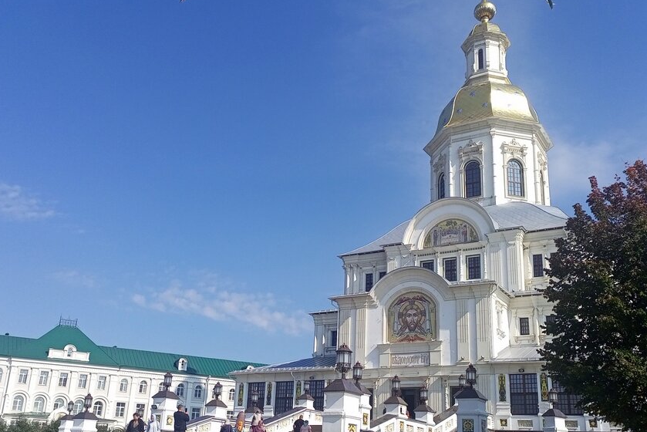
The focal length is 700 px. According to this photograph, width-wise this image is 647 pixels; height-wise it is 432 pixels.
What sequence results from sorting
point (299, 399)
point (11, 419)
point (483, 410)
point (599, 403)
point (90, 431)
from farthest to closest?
1. point (11, 419)
2. point (299, 399)
3. point (90, 431)
4. point (483, 410)
5. point (599, 403)

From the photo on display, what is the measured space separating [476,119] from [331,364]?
1915 cm

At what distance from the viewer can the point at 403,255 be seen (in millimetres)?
42400

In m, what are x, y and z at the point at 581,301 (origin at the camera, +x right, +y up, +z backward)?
(7.08, -2.33, -19.20)

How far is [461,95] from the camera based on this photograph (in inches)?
1951

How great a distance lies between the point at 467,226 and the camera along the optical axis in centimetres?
4084

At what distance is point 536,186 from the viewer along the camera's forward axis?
47273 millimetres

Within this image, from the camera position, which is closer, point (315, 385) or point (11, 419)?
point (315, 385)

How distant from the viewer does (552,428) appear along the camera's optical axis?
92.5 feet

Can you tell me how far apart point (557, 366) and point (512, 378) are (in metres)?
15.5

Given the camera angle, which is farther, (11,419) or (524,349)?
(11,419)

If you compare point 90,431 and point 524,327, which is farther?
point 524,327

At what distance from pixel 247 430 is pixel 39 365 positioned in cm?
4802

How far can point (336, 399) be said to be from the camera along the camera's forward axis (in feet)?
55.2

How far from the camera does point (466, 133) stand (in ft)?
156

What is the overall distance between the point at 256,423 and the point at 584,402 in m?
11.1

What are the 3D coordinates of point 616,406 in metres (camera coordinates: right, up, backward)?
(7.46, -4.86, -17.89)

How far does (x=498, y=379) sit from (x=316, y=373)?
34.4 ft

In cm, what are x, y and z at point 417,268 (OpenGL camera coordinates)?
(518, -290, -3859)

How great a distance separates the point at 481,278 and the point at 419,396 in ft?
25.2

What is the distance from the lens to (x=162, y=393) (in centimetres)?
2585

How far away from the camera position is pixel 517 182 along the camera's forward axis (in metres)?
46.5

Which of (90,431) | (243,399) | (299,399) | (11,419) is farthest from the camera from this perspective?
(11,419)
